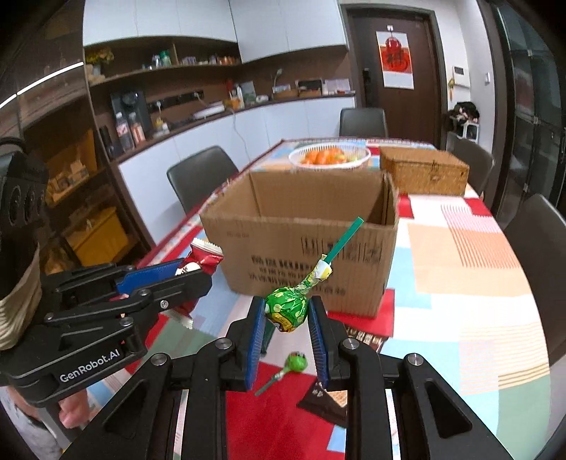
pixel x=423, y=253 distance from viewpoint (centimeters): 33.6
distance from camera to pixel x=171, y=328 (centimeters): 30.2
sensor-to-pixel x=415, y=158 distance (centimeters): 45.6
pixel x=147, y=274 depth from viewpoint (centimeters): 12.5
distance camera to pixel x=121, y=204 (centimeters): 90.8
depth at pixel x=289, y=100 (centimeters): 168.5
